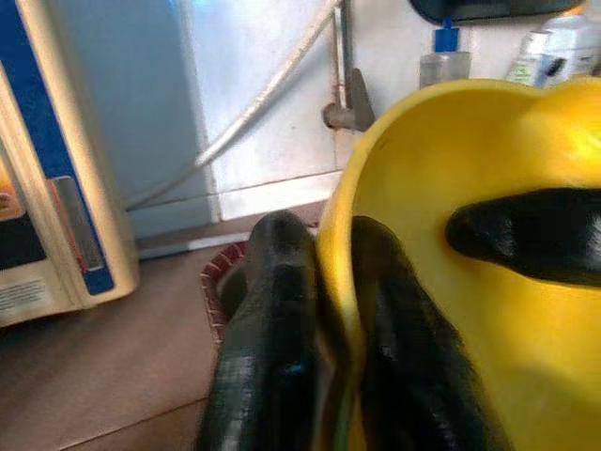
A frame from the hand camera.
1. Can you tell how far the surface at column 190, row 350 is from the camera? Reply in plain English.
10.4 inches or so.
2. Quick one: depth of the surface at column 222, row 258? Reply in plain English.
About 15.3 inches from the camera.
3. Is the surface at column 583, row 286 or the surface at column 407, row 285 the nearer one? Reply in plain English.
The surface at column 407, row 285 is closer.
4. which of the surface at column 338, row 79 and the surface at column 551, row 251 does the camera see from farther away
Reply in plain English.
The surface at column 338, row 79.
